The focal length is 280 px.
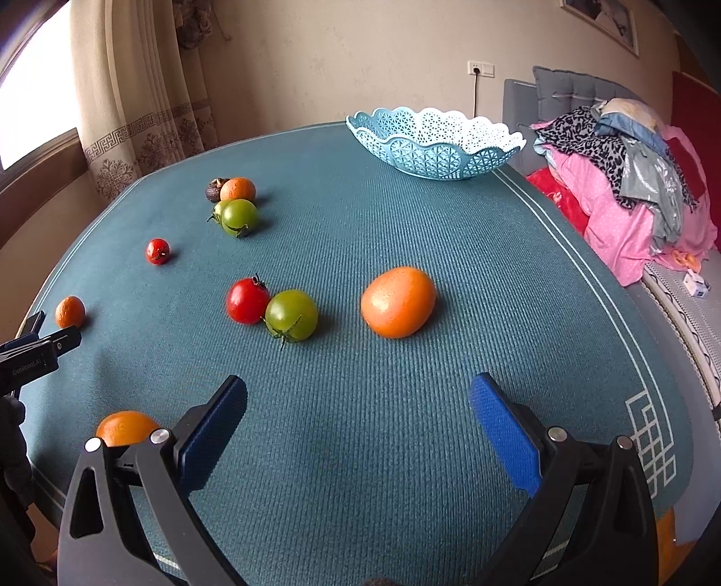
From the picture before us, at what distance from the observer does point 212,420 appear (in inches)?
2.99

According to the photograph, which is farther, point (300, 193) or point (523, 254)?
point (300, 193)

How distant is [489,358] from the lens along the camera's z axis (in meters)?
0.136

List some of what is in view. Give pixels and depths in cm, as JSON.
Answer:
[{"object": "red tomato", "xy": [248, 300], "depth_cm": 15.7}, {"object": "glossy green tomato", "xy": [290, 315], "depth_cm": 14.4}, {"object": "pale blue basket", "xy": [435, 147], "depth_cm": 20.7}, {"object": "smooth oval orange fruit", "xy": [398, 300], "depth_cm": 13.7}, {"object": "table", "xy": [405, 450], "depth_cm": 11.0}]

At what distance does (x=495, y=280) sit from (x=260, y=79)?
1.561 meters

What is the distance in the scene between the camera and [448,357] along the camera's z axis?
0.458 feet

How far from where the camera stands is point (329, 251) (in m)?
0.209

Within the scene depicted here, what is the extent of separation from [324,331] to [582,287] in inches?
7.63

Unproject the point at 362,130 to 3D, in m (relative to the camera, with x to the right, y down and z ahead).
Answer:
(0.004, -0.160, 0.232)

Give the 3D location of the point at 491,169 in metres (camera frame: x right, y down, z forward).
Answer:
(0.137, -0.131, 0.238)

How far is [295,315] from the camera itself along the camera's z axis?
0.144m

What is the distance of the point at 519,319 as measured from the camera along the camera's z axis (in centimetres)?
15.0

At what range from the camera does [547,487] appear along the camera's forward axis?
4.2cm

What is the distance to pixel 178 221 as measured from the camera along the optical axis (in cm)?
28.5

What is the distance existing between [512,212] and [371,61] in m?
1.418

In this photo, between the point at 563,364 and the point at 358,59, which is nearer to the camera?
the point at 563,364

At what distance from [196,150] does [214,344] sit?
1233 millimetres

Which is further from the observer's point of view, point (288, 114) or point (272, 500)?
point (288, 114)
